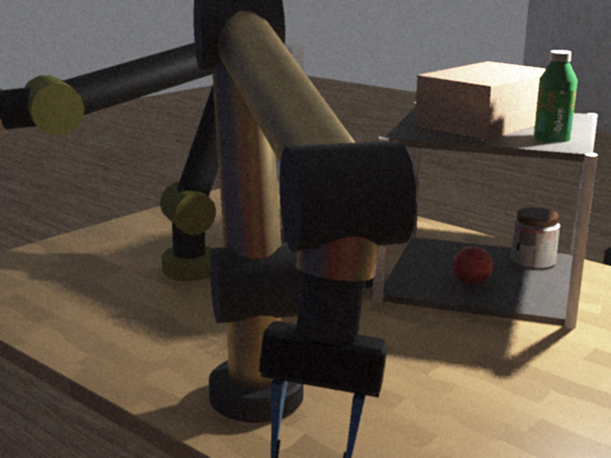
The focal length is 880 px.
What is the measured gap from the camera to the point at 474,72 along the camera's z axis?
1450 mm

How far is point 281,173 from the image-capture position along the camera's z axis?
81.6 cm

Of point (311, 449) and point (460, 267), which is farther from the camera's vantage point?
point (460, 267)

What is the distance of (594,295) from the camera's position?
4.921 ft

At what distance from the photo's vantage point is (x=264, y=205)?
42.53 inches

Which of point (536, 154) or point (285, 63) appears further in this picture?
point (536, 154)

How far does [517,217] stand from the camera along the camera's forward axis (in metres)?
1.58

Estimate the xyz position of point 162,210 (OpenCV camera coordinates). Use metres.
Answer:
(-0.254, -0.033, 1.559)

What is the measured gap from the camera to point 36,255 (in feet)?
5.42

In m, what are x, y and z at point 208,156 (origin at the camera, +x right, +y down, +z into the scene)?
(-0.166, -0.125, 1.504)

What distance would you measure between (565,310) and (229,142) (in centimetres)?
65.5

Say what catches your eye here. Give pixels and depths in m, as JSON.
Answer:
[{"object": "box", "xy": [478, 99], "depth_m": 1.357}, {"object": "bottle", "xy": [556, 100], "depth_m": 1.335}, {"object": "jar", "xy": [535, 238], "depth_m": 1.553}]

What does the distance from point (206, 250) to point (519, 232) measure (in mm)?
564

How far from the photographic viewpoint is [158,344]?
4.296 ft

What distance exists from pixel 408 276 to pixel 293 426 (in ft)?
1.67

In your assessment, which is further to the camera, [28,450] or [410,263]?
[28,450]

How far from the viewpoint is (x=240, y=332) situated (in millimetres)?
1098

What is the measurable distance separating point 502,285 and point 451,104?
1.095ft
